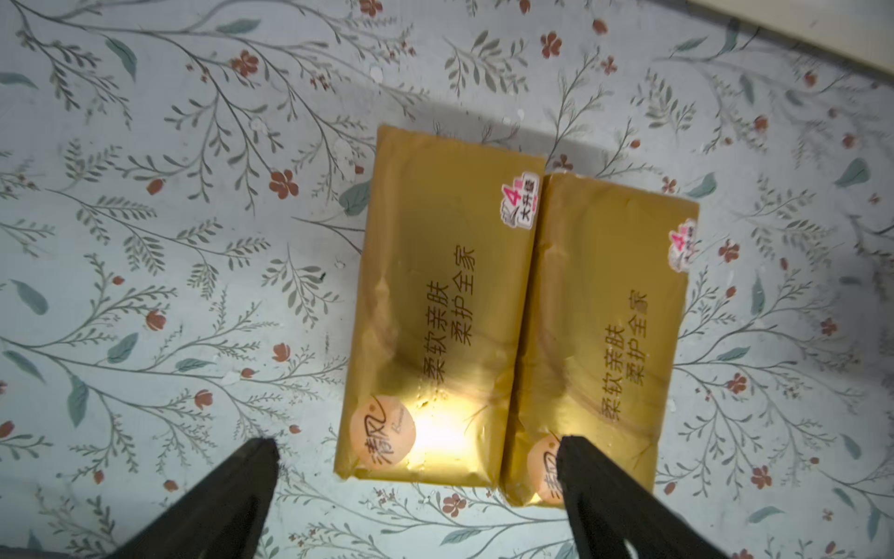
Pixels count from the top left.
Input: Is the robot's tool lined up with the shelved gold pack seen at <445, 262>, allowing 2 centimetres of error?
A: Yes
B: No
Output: B
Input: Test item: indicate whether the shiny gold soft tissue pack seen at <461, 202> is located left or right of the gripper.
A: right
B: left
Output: A
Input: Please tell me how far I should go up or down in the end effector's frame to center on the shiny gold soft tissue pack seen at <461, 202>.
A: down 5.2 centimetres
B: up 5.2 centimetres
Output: B
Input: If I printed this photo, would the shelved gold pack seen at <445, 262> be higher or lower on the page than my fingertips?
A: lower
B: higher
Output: B
